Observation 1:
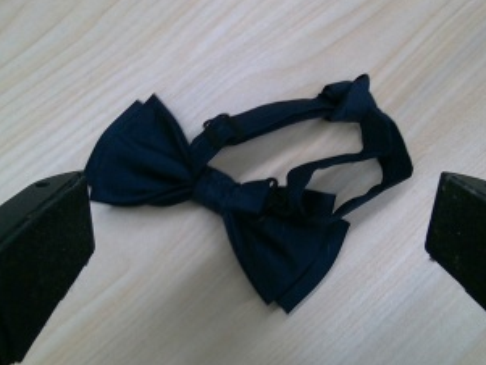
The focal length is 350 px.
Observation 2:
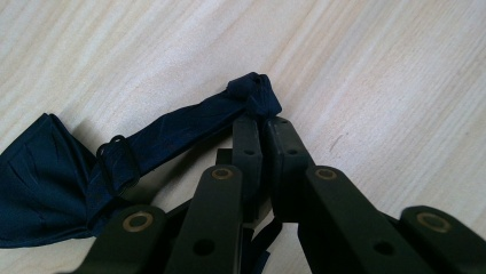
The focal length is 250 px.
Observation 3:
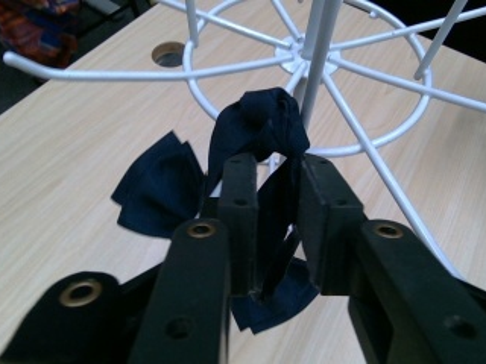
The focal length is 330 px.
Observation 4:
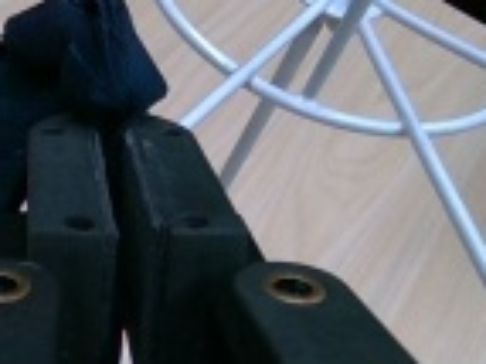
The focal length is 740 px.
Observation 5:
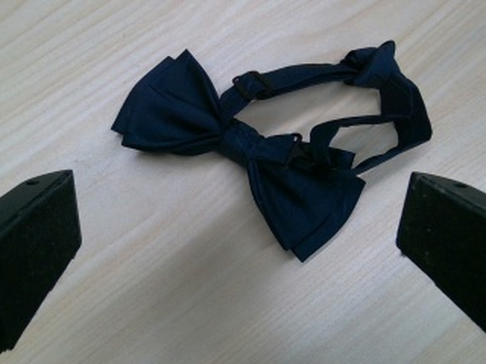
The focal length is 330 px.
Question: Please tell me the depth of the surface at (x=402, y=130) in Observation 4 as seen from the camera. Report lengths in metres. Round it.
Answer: Maybe 0.17 m.

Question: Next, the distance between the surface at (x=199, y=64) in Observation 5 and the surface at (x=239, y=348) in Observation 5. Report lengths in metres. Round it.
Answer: Best guess: 0.14 m.

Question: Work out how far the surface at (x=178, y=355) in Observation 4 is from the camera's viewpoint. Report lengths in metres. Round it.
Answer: Somewhere near 0.09 m.

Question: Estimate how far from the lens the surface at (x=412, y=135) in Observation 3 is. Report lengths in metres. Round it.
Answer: It's 0.38 m away.

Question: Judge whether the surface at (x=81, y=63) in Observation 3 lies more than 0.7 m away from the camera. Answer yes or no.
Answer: No

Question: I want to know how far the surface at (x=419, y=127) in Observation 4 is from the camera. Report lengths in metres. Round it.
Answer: It's roughly 0.17 m from the lens.

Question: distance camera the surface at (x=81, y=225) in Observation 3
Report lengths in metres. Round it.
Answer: Approximately 0.31 m.

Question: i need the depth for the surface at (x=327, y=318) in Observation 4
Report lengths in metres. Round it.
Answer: Depth: 0.07 m.

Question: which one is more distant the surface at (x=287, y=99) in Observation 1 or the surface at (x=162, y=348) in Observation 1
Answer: The surface at (x=287, y=99) in Observation 1 is further.

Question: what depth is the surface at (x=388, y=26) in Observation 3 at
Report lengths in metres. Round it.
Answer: Roughly 0.48 m.

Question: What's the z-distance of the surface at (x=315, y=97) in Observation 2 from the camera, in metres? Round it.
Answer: It's 0.12 m away.

